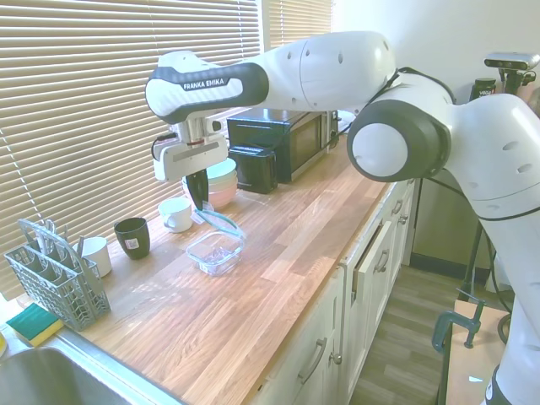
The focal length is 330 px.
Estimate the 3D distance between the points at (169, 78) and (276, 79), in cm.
19.1
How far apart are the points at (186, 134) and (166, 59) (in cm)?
15.0
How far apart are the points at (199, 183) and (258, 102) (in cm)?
33.7
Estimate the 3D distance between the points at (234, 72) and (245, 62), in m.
0.022
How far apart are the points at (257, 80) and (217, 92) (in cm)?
7.4
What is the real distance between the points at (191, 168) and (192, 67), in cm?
22.7
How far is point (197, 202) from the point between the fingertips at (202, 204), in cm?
1.5
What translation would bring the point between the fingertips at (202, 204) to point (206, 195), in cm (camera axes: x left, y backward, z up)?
-1.2, 0.9, 2.3
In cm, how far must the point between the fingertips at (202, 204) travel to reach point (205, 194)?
2.9
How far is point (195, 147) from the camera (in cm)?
75.6
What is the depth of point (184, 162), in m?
0.735
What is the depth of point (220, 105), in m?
0.531
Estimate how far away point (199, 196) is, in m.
0.796
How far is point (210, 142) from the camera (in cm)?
79.0
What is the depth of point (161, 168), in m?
0.694
